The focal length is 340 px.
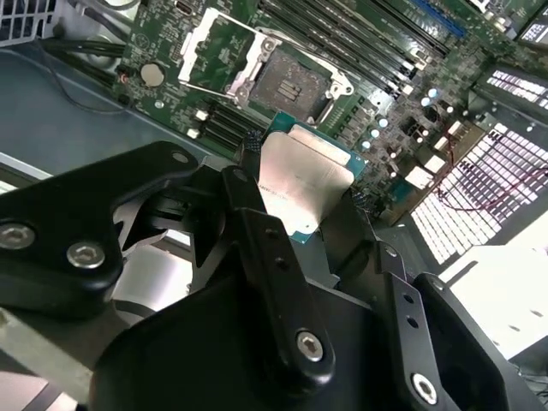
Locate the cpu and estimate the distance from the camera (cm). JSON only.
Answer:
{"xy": [301, 175], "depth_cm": 14.5}

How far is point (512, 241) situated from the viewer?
214 millimetres

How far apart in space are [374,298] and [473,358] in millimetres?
28

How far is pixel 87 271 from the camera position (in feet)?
0.199

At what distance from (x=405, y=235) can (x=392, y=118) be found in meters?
0.114

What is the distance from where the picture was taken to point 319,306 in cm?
8.2

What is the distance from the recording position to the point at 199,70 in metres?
0.306

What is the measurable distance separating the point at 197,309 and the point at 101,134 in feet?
1.046

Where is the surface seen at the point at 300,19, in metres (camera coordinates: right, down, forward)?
(0.023, -0.155, 0.283)

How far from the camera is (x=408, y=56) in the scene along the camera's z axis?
293 millimetres

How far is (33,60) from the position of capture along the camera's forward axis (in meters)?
0.313

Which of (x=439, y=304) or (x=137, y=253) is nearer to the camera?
(x=439, y=304)

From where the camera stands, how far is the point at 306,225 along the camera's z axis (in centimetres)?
15.9

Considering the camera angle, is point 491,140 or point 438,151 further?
point 438,151

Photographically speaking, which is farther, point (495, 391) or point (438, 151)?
point (438, 151)

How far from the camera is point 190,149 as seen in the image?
348 millimetres

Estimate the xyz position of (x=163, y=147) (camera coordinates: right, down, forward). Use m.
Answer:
(-0.034, -0.018, 0.107)

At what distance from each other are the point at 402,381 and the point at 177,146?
90 millimetres
